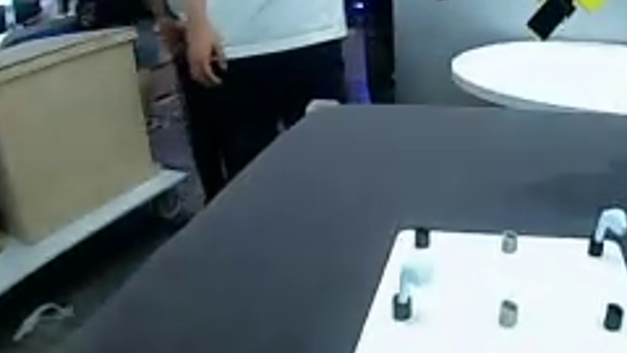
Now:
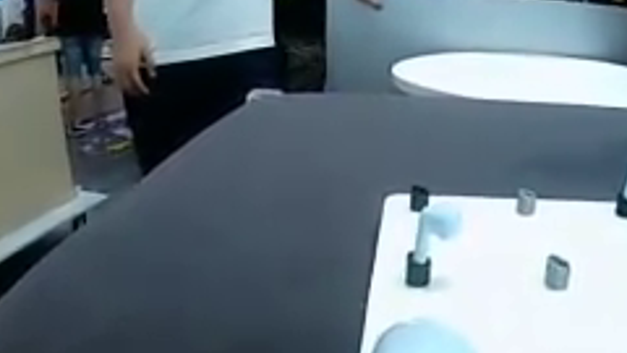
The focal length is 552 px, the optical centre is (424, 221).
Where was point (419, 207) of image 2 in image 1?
[421, 245]
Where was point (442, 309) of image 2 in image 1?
[414, 341]
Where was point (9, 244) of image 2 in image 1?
[92, 221]
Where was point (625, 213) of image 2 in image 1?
[595, 252]
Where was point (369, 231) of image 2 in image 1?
[379, 262]
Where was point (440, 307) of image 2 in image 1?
[414, 338]
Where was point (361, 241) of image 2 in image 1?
[373, 270]
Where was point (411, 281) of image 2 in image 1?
[396, 315]
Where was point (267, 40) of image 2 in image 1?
[338, 31]
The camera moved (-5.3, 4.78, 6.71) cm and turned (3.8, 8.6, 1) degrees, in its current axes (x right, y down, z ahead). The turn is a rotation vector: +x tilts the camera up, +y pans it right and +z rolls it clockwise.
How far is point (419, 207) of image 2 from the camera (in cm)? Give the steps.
Match in image 1: (421, 245)
Lens distortion: small
Corrected for the turn = (421, 245) rotated by (-3.8, -8.6, -1) degrees = (338, 283)
Shift in x = 338 - 419 = -81 px
Pixels from centre = 338 - 424 = -86 px
Depth = (focal length × move right - pixels from centre × move ahead) / shift = (552 × (-5.3) - (-86) × 6.71) / (-81) = (-2925.6 - (-577.06)) / (-81) = -2348.54 / (-81) = 29.0 cm
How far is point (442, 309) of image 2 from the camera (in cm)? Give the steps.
Match in image 1: (414, 341)
Lens distortion: small
Corrected for the turn = (414, 341) rotated by (-3.8, -8.6, -1) degrees = (332, 383)
Shift in x = 332 - 442 = -110 px
Pixels from centre = 332 - 424 = -92 px
Depth = (focal length × move right - pixels from centre × move ahead) / shift = (552 × (-5.3) - (-92) × 6.71) / (-110) = (-2925.6 - (-617.32)) / (-110) = -2308.28 / (-110) = 21.0 cm
